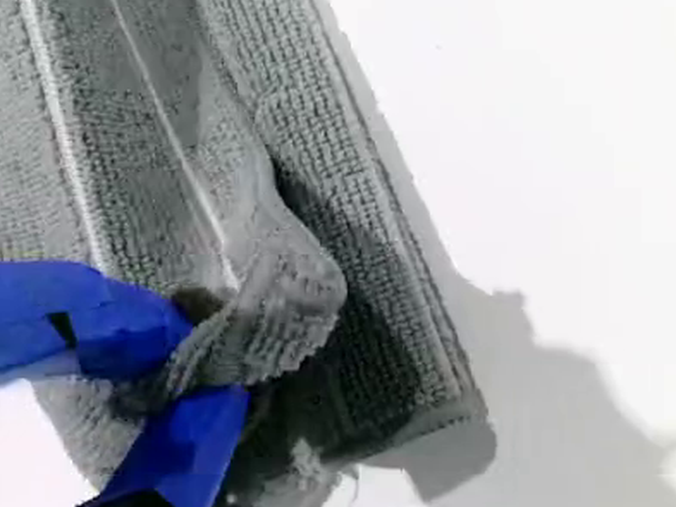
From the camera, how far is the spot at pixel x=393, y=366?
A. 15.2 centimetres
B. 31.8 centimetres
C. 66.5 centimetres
A

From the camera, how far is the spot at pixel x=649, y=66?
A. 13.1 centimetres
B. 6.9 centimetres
A

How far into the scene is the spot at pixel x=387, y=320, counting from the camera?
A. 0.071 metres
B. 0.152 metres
B

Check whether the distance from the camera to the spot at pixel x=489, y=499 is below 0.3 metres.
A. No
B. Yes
B

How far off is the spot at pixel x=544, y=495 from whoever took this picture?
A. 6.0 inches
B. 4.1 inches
A

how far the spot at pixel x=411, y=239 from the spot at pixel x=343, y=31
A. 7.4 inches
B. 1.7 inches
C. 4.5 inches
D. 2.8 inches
B

